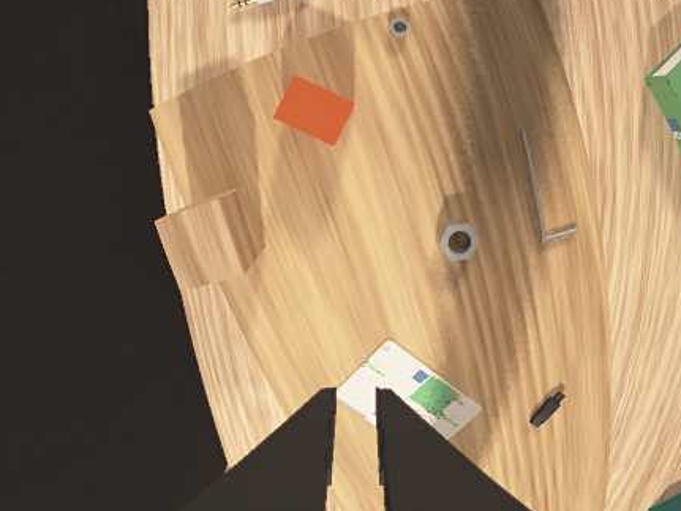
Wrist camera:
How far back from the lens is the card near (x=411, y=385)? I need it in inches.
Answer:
9.6
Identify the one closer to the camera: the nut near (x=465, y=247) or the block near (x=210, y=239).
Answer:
block
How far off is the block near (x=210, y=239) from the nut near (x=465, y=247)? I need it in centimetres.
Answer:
12.9
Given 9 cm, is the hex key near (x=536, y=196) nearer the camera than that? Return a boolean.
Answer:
false
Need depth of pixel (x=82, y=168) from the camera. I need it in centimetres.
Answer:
60.0
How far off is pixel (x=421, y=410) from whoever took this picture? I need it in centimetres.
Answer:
24.9
